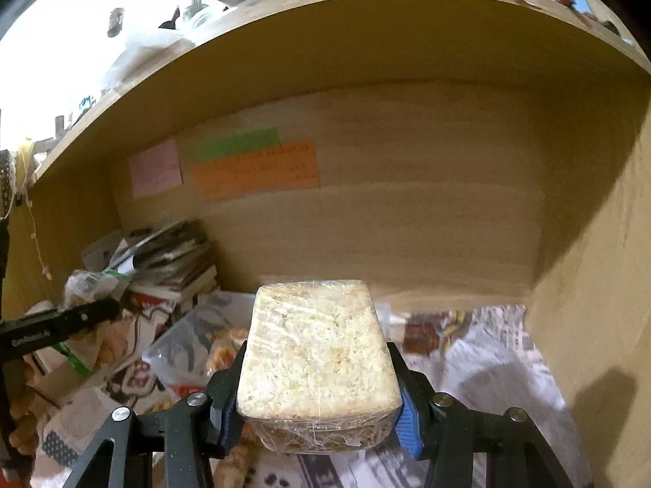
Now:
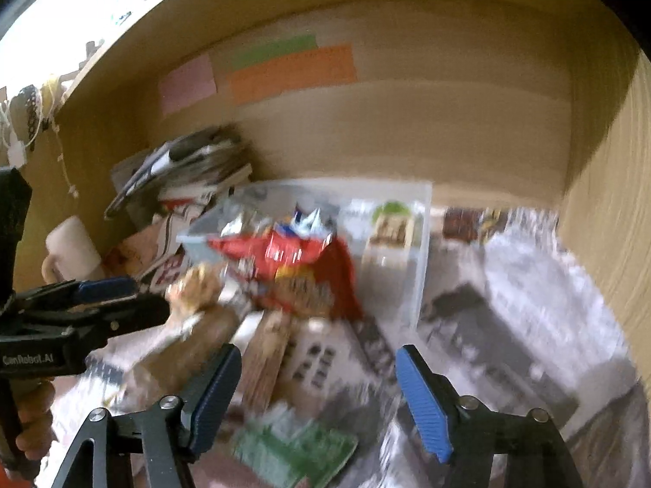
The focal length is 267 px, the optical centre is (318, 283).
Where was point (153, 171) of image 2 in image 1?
[119, 272]
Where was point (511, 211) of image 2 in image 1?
[475, 312]
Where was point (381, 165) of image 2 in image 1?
[343, 273]
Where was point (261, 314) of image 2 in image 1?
hidden
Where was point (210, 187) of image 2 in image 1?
[175, 293]
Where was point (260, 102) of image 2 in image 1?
[224, 201]
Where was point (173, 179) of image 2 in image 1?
[139, 280]
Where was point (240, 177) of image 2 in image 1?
[204, 281]
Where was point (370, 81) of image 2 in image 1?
[333, 186]
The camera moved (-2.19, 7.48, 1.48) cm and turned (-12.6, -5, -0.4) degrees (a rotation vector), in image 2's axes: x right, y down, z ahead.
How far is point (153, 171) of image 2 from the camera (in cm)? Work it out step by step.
In image 1: (119, 272)
Lens distortion: too large to triangulate
Estimated depth ≈ 29.6 cm
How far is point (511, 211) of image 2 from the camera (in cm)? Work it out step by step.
In image 1: (475, 312)
Lens distortion: too large to triangulate
Estimated depth ≈ 30.2 cm
